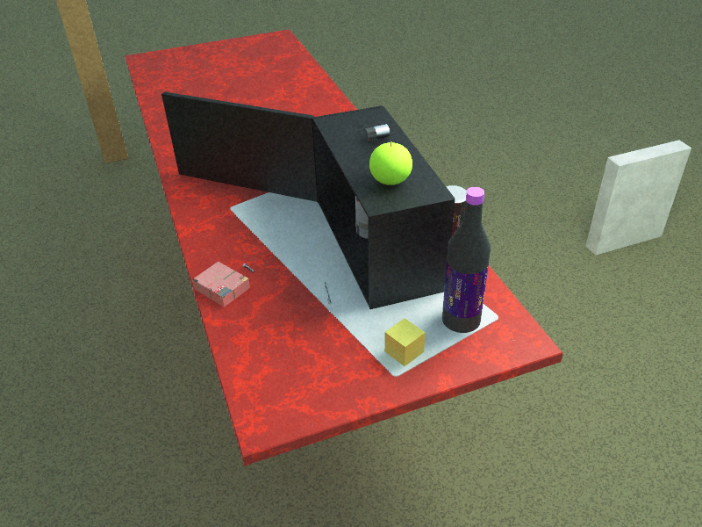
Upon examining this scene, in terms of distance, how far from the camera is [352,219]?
62.46 inches

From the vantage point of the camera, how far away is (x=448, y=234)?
129.6cm

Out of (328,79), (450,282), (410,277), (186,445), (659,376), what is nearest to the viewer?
(450,282)

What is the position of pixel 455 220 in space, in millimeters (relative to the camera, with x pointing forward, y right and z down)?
(1464, 229, -95)

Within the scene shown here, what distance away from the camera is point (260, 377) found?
1230mm

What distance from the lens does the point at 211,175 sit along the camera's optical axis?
1.724 metres

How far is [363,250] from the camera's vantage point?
1493mm

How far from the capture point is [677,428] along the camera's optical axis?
6.198 ft

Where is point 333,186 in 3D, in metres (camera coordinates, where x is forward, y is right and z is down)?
(1.632, -0.044, -0.187)

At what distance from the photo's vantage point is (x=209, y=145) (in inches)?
65.57

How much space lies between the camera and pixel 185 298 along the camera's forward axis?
235.9cm

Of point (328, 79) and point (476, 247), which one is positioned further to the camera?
point (328, 79)

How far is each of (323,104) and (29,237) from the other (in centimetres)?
138.2

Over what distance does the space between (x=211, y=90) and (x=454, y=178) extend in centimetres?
118.2

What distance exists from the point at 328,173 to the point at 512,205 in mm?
1343

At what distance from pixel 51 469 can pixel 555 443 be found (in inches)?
54.73

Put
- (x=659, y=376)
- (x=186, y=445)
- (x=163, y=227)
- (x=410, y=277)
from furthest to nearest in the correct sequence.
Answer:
(x=163, y=227), (x=659, y=376), (x=186, y=445), (x=410, y=277)

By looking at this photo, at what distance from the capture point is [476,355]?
49.51 inches

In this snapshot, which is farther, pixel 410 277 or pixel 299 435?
pixel 410 277

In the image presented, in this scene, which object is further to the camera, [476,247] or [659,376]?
[659,376]

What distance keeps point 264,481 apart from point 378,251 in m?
0.848

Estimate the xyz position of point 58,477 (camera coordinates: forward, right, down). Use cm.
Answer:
(181.8, -79.2, 57.9)

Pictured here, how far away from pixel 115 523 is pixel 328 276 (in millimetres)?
884
